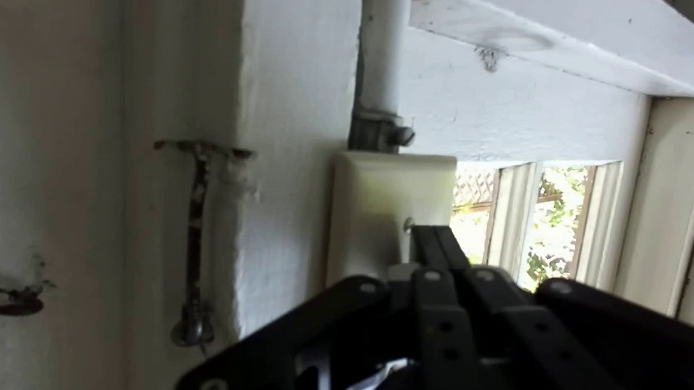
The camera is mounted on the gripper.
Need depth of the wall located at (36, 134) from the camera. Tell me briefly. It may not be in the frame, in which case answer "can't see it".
About 14.8cm from the camera.
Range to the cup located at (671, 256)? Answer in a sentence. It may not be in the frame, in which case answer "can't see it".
can't see it
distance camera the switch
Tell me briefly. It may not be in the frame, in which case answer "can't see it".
Depth: 15.9cm.
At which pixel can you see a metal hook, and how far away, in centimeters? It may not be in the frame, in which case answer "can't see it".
(195, 228), 13.8cm
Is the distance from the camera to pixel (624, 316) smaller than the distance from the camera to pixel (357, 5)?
Yes.
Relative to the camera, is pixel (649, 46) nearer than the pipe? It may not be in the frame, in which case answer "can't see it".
No.
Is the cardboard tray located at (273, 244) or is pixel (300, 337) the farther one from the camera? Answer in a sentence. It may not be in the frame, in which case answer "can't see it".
can't see it
